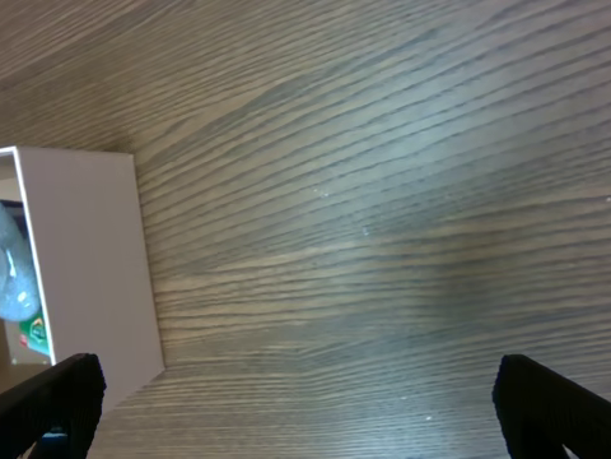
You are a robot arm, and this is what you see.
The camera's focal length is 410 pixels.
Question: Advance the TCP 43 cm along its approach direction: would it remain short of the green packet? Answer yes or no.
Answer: no

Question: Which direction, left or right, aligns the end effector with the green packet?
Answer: left

